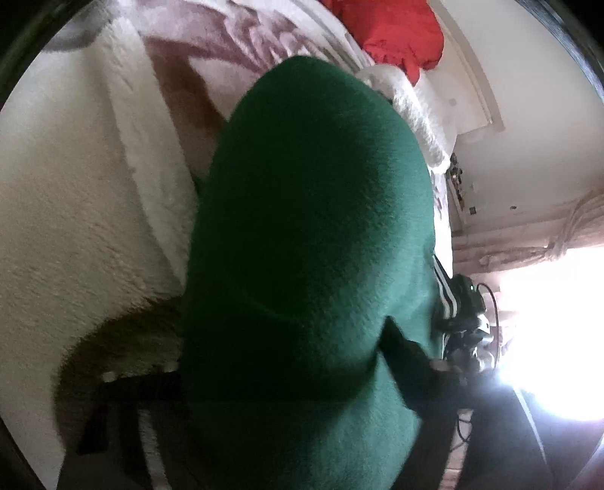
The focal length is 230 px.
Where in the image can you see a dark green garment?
(313, 234)

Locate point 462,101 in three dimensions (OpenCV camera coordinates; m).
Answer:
(0.931, -0.898, 0.892)

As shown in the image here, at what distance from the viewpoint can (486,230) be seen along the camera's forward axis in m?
1.247

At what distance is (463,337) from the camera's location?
292 millimetres

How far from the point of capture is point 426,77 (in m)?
0.831

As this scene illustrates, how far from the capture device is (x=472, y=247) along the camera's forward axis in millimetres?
1256

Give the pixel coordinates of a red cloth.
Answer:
(392, 34)

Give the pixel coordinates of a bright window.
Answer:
[555,332]

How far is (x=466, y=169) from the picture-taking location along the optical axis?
1243 millimetres

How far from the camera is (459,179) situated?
1.295 meters

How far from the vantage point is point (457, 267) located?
1.283 metres

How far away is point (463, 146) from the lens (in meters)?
1.141
